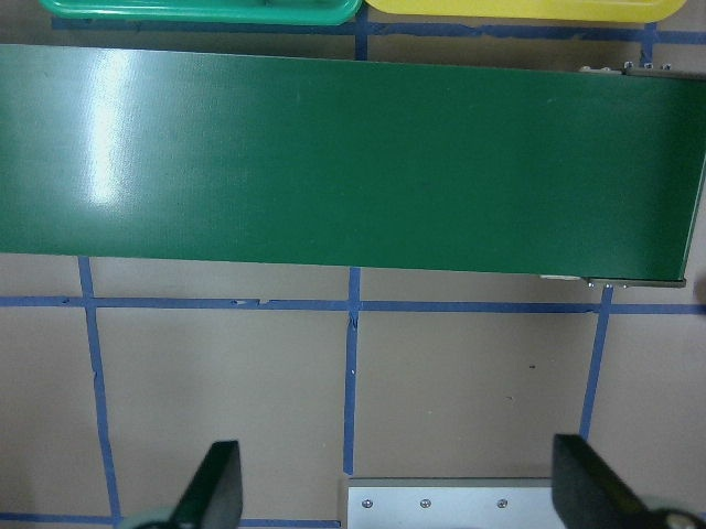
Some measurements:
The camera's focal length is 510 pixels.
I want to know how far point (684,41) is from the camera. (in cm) 41.7 centimeters
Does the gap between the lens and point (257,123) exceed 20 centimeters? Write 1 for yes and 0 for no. 1
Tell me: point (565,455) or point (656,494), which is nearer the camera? Point (565,455)
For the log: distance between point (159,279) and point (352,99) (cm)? 24.5 centimeters
